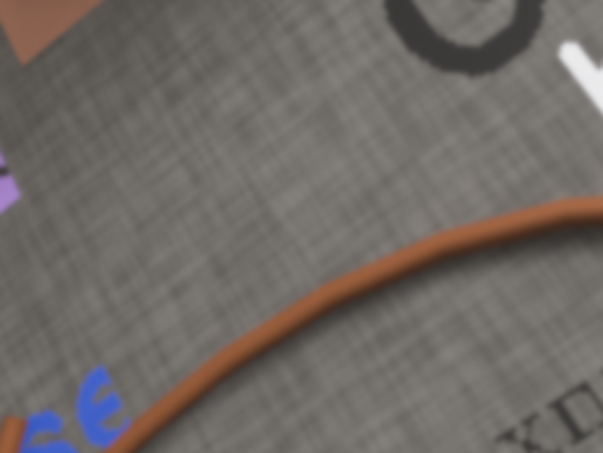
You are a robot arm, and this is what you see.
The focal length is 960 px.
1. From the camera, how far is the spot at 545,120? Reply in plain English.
13.3 cm, roughly.
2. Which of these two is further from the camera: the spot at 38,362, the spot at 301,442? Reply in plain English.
That's the spot at 38,362.
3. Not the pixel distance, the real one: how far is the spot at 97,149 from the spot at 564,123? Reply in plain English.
Roughly 7.6 cm in a straight line.
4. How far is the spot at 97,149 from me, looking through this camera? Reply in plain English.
The camera is 16.2 cm from the spot at 97,149.
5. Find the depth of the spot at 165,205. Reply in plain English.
The depth is 15.4 cm.
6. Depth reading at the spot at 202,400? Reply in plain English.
Around 14.4 cm.
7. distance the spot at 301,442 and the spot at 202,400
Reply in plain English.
roughly 1.7 cm
